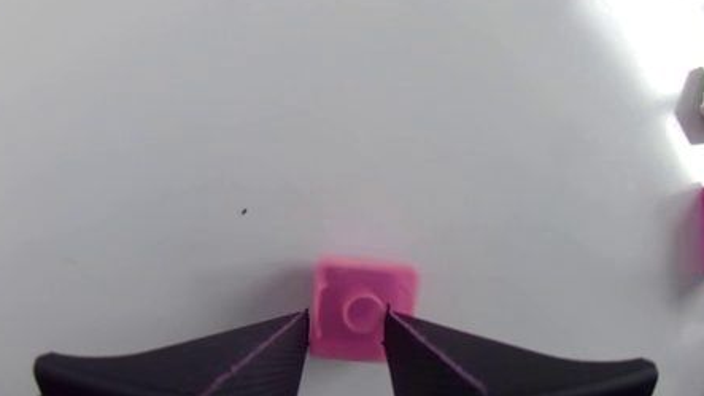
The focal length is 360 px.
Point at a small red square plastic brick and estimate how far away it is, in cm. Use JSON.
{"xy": [363, 285], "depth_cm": 10.9}
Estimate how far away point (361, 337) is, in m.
0.11
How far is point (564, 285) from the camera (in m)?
0.14
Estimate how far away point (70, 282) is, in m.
0.12
